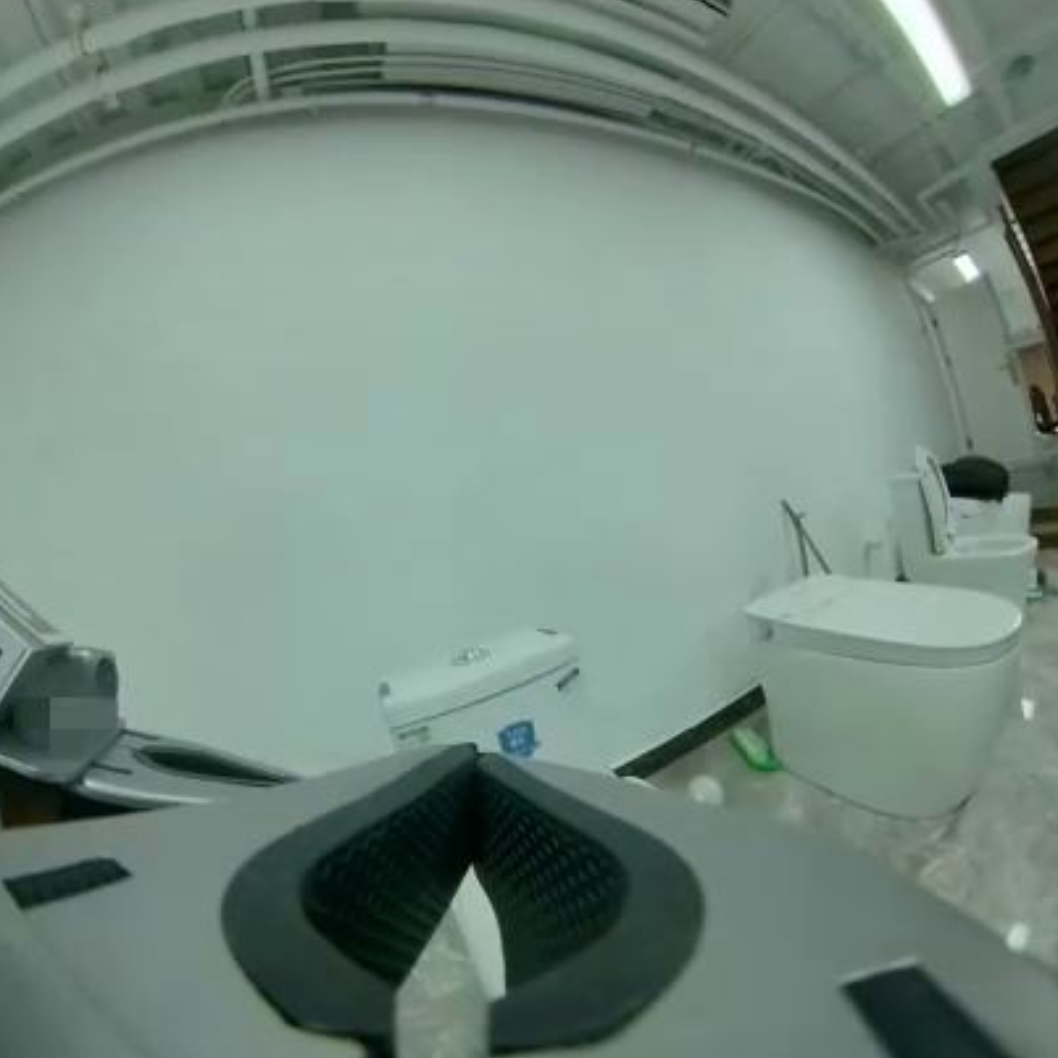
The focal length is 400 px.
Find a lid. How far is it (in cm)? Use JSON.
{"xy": [485, 669], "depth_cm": 60.5}
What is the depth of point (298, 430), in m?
0.895
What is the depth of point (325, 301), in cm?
91.5
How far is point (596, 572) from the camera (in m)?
1.094
